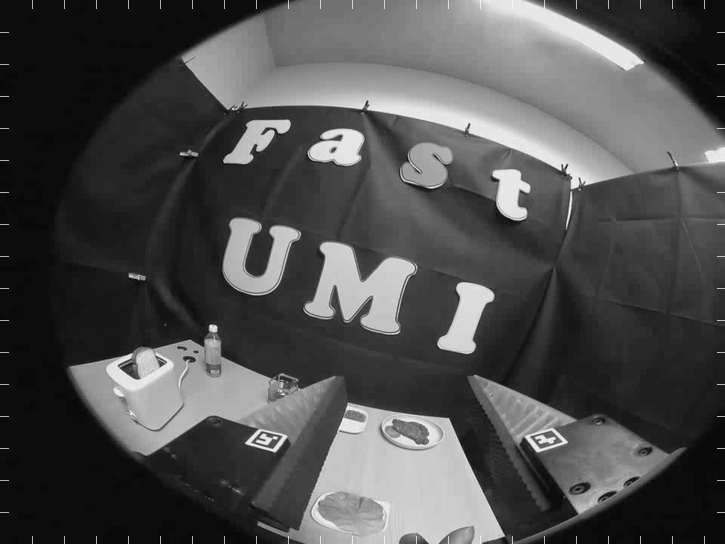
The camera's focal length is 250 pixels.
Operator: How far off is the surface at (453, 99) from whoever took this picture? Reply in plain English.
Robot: Depth: 946 millimetres.
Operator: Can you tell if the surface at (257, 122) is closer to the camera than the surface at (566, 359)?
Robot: No.
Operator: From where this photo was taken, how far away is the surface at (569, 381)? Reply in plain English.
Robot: 550 millimetres.
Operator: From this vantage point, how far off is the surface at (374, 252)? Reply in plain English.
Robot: Its depth is about 843 millimetres.
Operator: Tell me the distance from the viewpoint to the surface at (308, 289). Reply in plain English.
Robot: I'd say 853 millimetres.
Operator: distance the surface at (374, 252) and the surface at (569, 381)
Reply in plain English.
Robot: Straight line: 890 millimetres.
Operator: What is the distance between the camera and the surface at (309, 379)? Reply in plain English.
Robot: 833 millimetres.
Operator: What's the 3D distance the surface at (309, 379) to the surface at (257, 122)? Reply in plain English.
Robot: roughly 1353 millimetres
